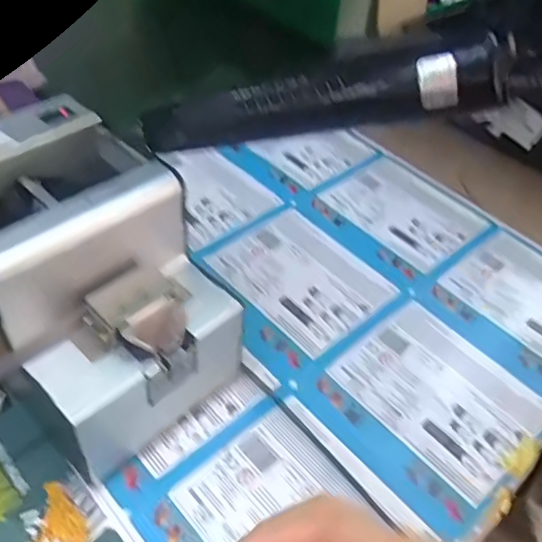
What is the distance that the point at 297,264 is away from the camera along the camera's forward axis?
1.615 feet

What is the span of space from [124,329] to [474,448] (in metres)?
0.25

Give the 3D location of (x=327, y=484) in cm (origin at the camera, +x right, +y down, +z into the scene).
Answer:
(3.6, 13.5, 36.0)

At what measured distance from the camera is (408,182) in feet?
1.93

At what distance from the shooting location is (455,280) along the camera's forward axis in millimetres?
492

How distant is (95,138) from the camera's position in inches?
14.68

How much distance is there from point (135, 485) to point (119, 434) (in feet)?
0.11

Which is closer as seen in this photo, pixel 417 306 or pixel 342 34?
pixel 417 306

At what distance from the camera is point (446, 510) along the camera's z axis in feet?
1.16

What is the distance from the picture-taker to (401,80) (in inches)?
10.67

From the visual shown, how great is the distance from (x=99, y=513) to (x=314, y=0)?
0.72 metres

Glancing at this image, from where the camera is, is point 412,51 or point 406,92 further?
point 412,51

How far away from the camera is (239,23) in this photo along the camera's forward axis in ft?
2.99

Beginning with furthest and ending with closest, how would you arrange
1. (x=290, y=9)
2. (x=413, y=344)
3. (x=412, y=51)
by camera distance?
(x=290, y=9) → (x=412, y=51) → (x=413, y=344)

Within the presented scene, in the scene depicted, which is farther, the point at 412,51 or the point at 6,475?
the point at 412,51

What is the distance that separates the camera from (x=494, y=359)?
0.44 meters

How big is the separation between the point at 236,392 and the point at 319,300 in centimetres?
11.1

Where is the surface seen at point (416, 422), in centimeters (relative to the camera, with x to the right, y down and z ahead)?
(10.1, 10.6, 39.4)

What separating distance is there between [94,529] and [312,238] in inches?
11.62

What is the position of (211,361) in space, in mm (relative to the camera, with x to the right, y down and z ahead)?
(-42, 63, 397)

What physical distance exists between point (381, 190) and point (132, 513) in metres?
0.38

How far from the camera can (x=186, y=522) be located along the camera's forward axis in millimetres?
338

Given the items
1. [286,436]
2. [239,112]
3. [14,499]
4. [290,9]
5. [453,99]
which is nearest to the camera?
[453,99]
